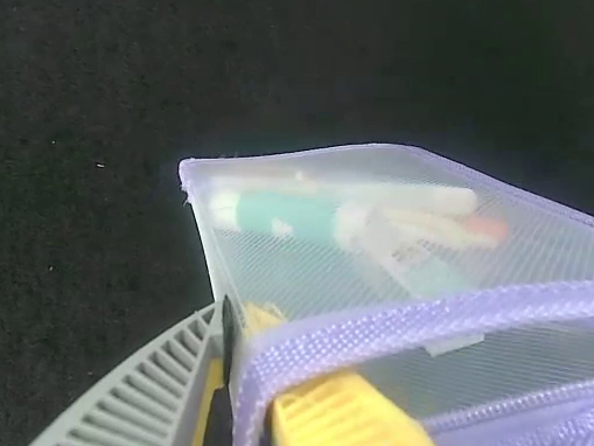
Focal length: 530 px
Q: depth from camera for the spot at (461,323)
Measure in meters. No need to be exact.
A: 0.11
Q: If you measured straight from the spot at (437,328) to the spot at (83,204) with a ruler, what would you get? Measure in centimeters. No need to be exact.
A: 22
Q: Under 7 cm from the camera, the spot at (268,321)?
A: nope
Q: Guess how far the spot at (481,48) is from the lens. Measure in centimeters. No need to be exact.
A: 32
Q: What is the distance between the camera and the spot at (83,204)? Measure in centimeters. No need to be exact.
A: 28
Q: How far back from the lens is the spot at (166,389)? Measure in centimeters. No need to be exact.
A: 10
